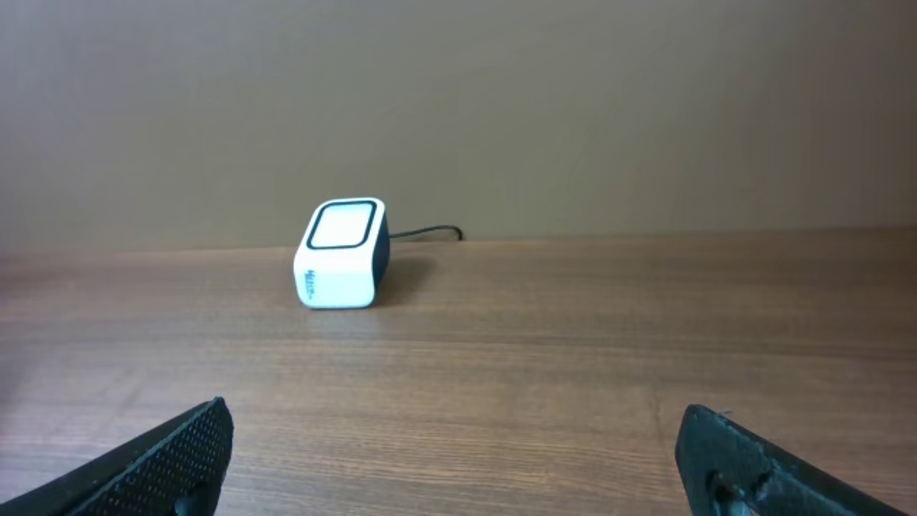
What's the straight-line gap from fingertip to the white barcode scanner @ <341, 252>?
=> About 42.5 cm.
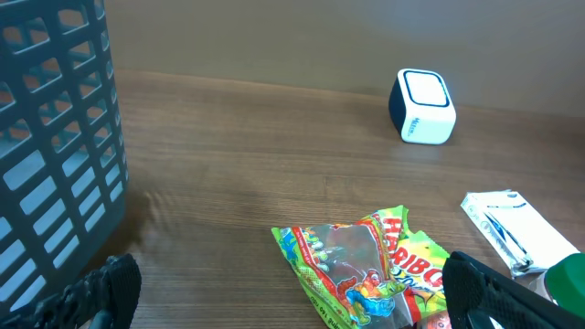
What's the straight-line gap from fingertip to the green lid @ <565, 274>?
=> About 28.2 cm.
